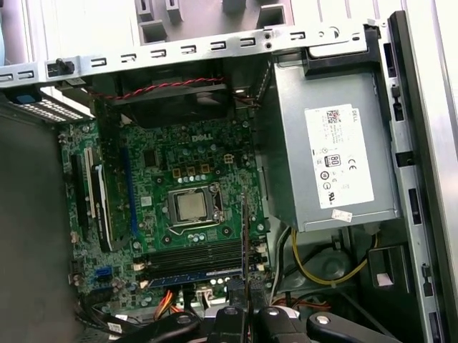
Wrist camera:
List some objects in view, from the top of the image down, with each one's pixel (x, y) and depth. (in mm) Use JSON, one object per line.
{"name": "green expansion card", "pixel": [149, 210], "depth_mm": 356}
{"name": "yellow cable", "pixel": [312, 277], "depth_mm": 322}

